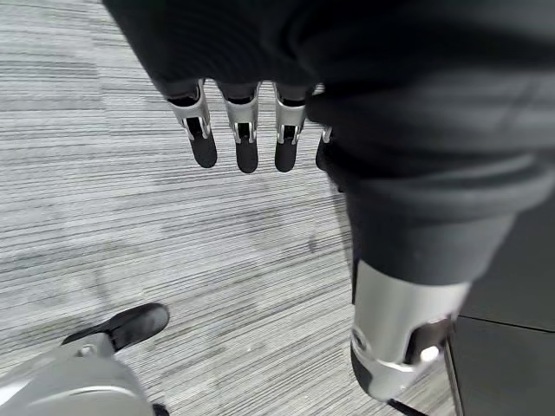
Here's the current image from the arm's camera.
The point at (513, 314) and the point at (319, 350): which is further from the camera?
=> point at (319, 350)
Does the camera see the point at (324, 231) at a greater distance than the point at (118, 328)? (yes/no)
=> Yes.
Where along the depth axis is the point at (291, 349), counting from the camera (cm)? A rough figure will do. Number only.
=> 69
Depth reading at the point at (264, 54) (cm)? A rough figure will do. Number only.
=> 6
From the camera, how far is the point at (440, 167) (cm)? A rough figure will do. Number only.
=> 6
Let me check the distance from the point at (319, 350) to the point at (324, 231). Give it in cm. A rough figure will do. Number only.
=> 33
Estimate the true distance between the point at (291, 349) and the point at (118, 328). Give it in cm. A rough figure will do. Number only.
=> 40
